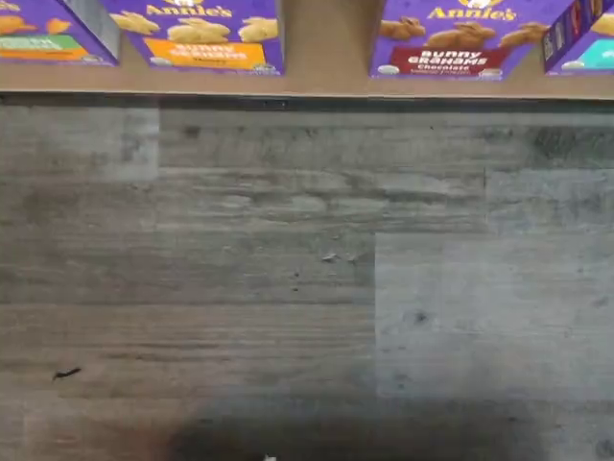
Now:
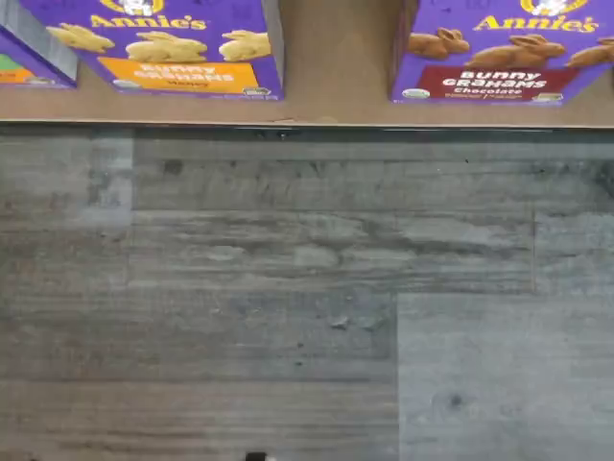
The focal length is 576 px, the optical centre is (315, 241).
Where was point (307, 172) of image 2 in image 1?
[302, 136]
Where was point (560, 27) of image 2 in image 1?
[489, 16]
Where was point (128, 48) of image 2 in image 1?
[169, 31]
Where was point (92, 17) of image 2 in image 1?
[148, 7]
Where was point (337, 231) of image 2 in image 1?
[326, 184]
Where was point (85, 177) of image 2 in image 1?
[119, 140]
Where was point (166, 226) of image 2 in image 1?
[187, 179]
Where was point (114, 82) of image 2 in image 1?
[151, 59]
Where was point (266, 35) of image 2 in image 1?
[275, 20]
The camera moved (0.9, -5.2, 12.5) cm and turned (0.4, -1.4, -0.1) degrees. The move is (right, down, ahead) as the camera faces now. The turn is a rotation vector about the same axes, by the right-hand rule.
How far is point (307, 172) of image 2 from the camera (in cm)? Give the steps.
Same point in image 1: (302, 136)
Lens distortion: small
With the camera's turn undone = (302, 136) rotated by (-0.4, 1.4, 0.1) degrees = (316, 140)
Disparity in y = 140 - 172 = -32 px
Pixels from centre = 140 - 241 = -101 px
Depth = (focal length * move down - pixels from centre * move ahead) / disparity = (576 * (-5.2) - (-101) * 12.5) / (-32) = (-2995.2 - (-1262.5)) / (-32) = -1732.7 / (-32) = 54.1 cm
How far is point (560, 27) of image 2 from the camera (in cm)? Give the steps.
Same point in image 1: (489, 16)
Lens distortion: small
With the camera's turn undone = (489, 16) rotated by (-0.4, 1.4, 0.1) degrees = (504, 19)
Disparity in x = 504 - 560 = -56 px
Pixels from centre = 504 - 315 = 189 px
Depth = (focal length * move right - pixels from centre * move ahead) / disparity = (576 * 0.9 - 189 * 12.5) / (-56) = (518.4 - 2362.5) / (-56) = -1844.1 / (-56) = 32.9 cm
